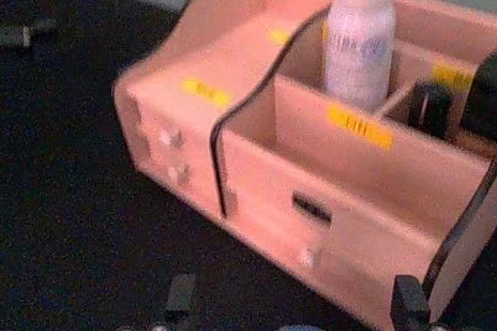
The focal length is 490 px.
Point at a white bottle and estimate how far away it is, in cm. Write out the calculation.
Pixel: (359, 40)
Opposite edges: (328, 24), (393, 33)
Size in pixels = √((393 - 328)² + (33 - 24)²) = 66 px
True size ≈ 4.1 cm
Depth = focal length · true size / size in pixels = 490 · 4.1 / 66 = 30.4 cm
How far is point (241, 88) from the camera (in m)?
0.385
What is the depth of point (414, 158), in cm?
30.1
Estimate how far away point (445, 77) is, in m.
0.325
